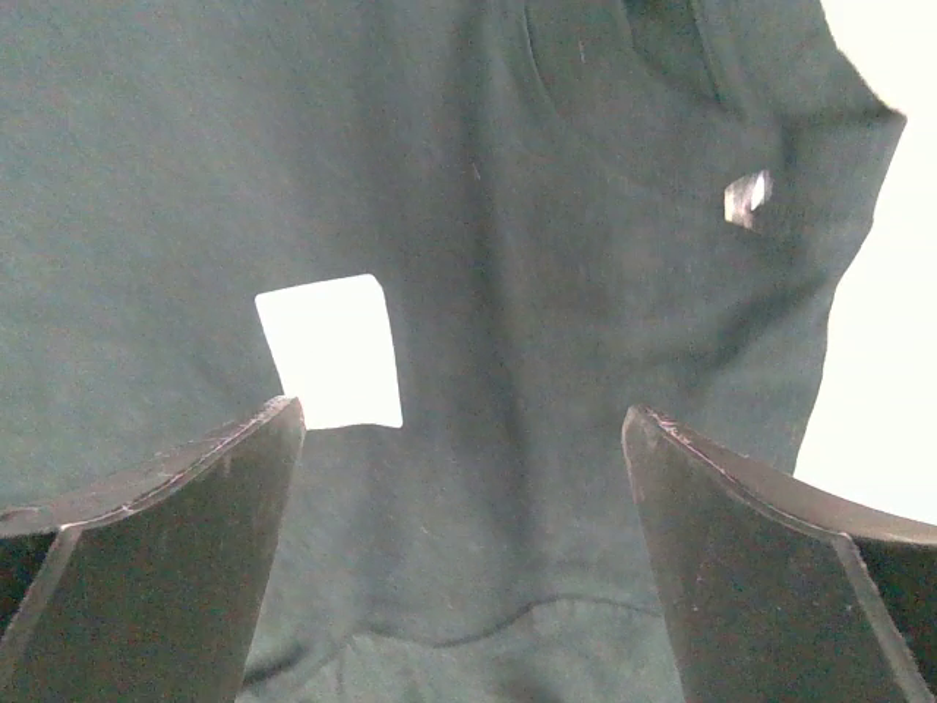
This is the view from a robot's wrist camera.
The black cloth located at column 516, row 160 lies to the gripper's right.
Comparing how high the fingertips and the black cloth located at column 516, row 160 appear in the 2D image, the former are lower.
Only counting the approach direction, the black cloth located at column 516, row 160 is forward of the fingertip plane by 7.5 cm.
